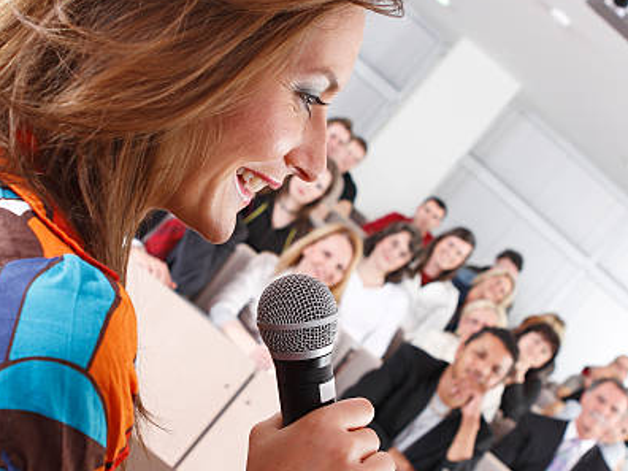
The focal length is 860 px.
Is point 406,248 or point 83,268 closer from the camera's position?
point 83,268

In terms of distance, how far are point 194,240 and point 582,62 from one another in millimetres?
4106

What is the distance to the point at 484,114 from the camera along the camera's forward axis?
997 centimetres

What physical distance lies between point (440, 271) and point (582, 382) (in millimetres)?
1383

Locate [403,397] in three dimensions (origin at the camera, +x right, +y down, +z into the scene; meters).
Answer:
(0.43, 0.79, 4.22)

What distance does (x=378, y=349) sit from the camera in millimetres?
4960

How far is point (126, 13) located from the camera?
0.73m

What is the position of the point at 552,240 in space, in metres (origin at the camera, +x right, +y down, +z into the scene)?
(2.86, 0.06, 10.51)

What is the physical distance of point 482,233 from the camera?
1072 cm

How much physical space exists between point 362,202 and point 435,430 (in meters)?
5.87

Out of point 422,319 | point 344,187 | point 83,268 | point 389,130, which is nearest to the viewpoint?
point 83,268

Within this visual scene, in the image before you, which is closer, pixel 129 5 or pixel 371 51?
pixel 129 5

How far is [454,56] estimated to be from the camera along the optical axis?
32.6 ft

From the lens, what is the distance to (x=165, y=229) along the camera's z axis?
4.20 m

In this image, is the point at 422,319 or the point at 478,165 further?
the point at 478,165

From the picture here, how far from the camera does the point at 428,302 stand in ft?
20.9

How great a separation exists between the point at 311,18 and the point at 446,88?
30.9 feet

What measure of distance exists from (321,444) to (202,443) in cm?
268

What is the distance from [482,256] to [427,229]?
3.47 metres

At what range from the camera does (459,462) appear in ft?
13.5

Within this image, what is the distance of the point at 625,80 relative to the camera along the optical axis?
6.25 metres

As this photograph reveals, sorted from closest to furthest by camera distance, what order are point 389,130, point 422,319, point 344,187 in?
point 422,319 < point 344,187 < point 389,130

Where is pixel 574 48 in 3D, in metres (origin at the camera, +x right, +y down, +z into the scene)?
(2.01, -1.45, 6.77)
